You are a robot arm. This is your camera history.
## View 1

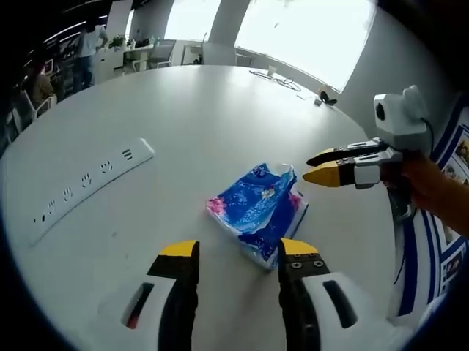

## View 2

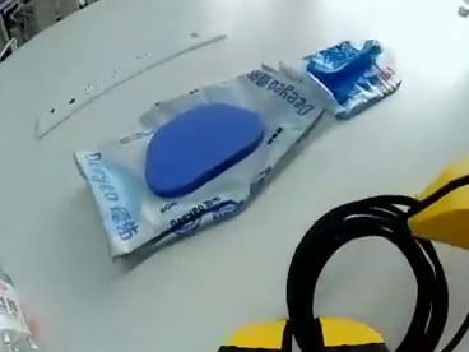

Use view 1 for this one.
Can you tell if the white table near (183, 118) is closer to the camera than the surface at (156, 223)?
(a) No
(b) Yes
(a)
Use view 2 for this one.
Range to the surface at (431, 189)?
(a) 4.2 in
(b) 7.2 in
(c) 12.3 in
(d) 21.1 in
(a)
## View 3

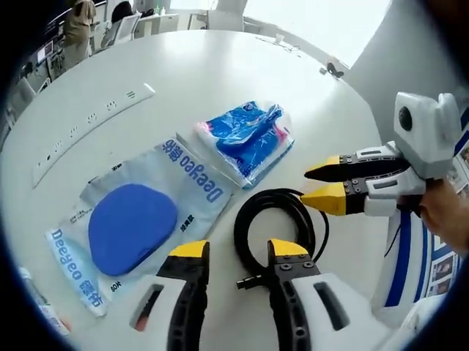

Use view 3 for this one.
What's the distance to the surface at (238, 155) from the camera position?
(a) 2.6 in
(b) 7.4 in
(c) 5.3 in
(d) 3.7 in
(b)
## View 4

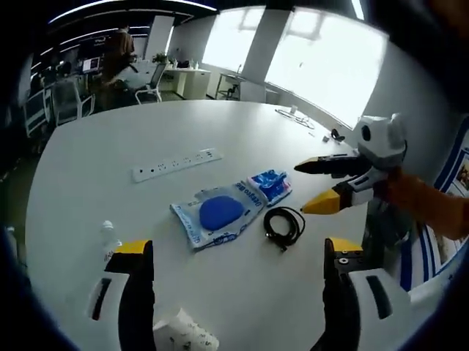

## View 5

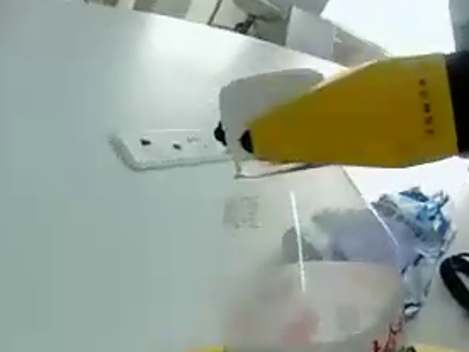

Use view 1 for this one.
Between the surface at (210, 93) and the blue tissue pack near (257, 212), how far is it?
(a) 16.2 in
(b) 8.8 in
(a)
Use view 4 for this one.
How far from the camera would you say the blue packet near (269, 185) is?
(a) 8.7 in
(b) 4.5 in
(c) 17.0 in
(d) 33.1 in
(c)
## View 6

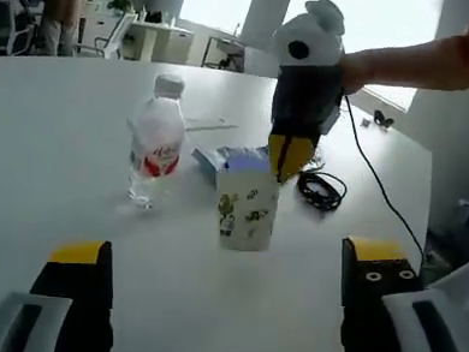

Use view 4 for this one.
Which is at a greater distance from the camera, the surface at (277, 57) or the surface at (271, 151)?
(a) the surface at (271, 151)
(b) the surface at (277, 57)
(b)
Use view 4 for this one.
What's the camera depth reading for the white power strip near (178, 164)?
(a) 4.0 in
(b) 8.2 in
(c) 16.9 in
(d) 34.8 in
(c)
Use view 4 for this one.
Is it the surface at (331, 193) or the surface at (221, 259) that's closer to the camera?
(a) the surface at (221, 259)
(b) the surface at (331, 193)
(b)
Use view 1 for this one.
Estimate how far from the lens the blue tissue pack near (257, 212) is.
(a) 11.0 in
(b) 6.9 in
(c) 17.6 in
(b)
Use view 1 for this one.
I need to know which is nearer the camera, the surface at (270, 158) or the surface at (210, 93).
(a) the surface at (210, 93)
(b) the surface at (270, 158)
(b)
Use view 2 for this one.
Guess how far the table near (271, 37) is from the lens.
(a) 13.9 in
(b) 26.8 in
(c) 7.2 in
(a)
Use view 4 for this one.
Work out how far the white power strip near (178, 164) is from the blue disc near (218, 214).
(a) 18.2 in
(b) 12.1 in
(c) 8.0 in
(c)
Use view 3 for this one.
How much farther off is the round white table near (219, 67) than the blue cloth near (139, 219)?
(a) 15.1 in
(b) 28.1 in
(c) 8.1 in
(c)
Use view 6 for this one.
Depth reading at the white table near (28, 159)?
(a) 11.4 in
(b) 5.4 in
(a)
